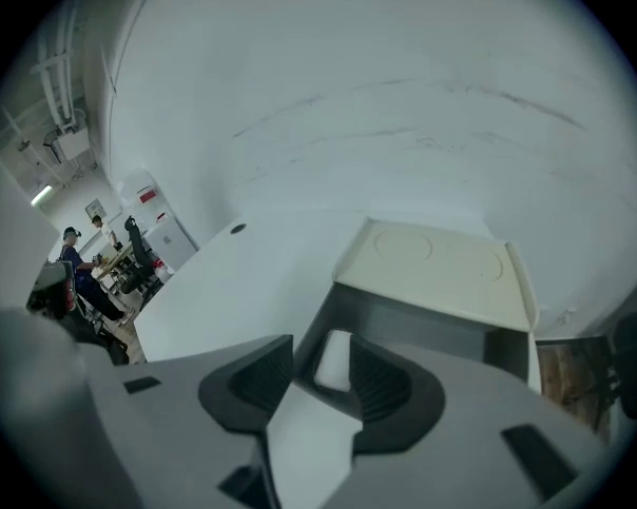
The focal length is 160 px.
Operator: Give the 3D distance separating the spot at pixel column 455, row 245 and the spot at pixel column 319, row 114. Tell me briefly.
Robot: Somewhere around 39.2 centimetres.
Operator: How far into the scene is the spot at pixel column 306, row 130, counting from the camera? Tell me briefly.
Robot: Close to 34.9 centimetres.
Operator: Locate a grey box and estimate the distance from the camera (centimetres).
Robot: column 426, row 330, 16.7 centimetres
